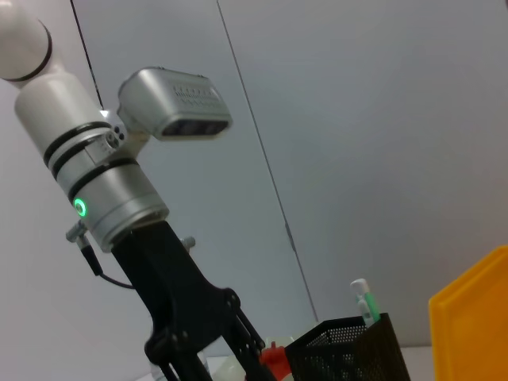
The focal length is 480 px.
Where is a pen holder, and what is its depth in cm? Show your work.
Pixel: (343, 349)
Edge pixels: (286, 347), (398, 347)
Apparent size = 398 - 286 = 112 px
Physical size: about 9.8 cm
Depth = focal length * physical size / apparent size = 480 * 9.8 / 112 = 42.0 cm
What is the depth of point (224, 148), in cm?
85.7
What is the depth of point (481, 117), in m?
0.570
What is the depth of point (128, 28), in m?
0.983
